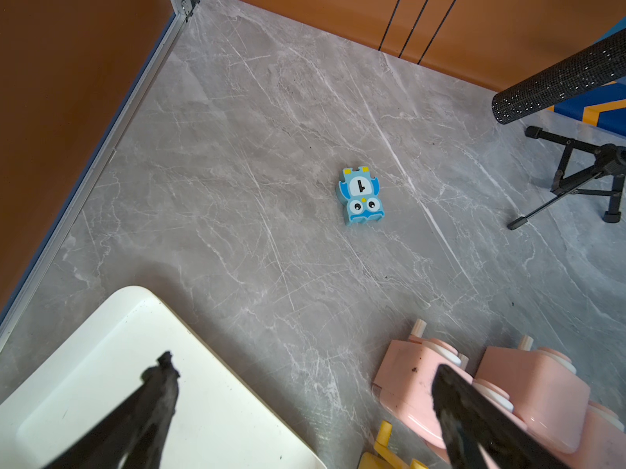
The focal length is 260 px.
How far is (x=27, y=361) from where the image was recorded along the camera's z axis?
26.0 cm

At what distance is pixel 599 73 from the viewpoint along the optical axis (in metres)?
0.27

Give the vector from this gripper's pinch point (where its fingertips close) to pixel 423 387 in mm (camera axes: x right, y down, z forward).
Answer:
(96, 74, 133)

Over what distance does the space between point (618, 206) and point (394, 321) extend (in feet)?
1.19

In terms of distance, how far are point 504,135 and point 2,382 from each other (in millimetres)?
690

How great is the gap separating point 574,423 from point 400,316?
0.16m

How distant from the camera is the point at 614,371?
0.34 metres

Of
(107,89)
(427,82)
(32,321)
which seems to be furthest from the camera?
(427,82)

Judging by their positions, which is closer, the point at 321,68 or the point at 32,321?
the point at 32,321

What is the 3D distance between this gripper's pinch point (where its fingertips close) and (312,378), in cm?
21.9

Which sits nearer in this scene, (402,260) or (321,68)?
(402,260)

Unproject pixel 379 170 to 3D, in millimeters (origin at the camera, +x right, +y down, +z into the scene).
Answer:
(94, -85, 372)

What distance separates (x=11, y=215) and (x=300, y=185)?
0.33m

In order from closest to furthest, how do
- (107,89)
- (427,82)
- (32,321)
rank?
(32,321)
(107,89)
(427,82)

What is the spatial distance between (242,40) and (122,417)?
1.535 feet

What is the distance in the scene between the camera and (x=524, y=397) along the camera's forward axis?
0.805ft

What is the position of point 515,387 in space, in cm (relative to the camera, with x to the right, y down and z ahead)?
(19.5, 13.8, 25.9)

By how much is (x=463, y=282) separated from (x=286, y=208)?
0.805 feet

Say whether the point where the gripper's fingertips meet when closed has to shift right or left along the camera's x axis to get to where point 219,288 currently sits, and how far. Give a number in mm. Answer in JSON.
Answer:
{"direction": "left", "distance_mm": 106}

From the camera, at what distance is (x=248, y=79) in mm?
383

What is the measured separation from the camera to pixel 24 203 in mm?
297

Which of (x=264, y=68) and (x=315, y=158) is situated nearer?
(x=315, y=158)

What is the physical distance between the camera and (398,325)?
319 mm

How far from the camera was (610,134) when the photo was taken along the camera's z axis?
1.509 feet

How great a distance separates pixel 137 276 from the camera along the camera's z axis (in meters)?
0.29

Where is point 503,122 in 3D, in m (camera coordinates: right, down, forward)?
(0.247, -0.136, 0.343)

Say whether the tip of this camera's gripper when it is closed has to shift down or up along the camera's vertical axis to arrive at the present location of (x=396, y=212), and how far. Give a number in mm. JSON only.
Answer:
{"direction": "up", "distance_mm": 77}
